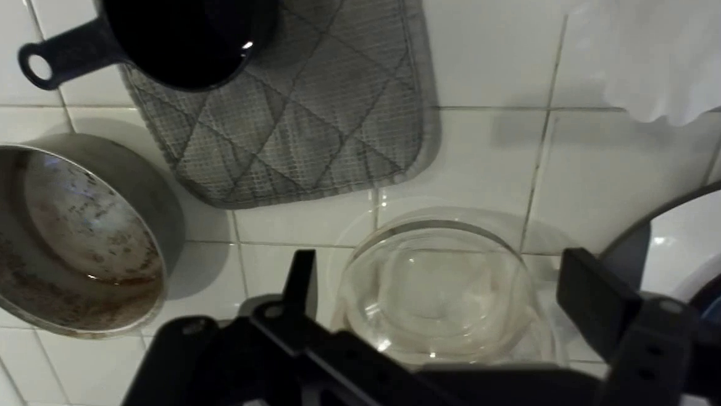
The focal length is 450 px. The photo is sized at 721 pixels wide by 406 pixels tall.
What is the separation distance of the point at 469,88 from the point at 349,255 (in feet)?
0.516

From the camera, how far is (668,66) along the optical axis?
0.260 meters

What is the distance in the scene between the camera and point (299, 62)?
0.941 feet

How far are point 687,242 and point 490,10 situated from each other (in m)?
0.204

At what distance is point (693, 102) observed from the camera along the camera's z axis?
25.3cm

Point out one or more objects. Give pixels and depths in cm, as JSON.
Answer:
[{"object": "paper coffee filter", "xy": [681, 53], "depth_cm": 25.9}, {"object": "metal pan", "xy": [87, 226], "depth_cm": 37.0}]

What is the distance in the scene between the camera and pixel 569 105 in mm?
292

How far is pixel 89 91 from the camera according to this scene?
31.8cm

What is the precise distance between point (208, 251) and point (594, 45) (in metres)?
0.315

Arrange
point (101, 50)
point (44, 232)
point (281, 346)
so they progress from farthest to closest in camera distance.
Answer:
point (44, 232) > point (101, 50) > point (281, 346)

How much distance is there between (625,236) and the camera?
1.072 feet

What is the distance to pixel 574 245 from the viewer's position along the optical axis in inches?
13.37

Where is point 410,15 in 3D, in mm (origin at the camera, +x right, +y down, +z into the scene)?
(29, -111, 271)

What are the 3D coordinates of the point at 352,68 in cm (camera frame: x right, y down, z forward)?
(-0.5, -8.4, 28.6)

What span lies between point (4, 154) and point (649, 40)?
431mm

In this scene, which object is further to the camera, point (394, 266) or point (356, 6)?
point (394, 266)

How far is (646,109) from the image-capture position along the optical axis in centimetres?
26.1

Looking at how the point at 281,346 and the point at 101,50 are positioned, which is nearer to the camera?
the point at 281,346
